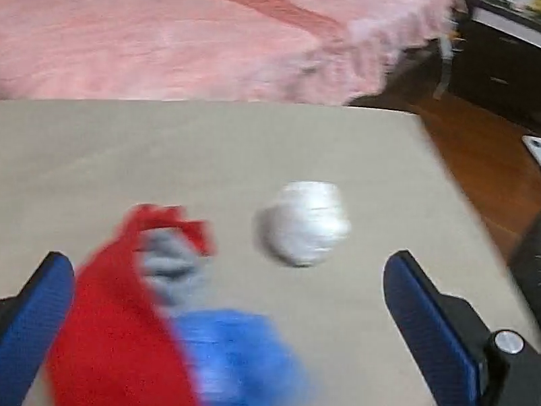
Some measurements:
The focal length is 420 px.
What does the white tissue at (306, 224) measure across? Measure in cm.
~6.0 centimetres

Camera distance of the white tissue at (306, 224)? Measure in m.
~0.262 metres

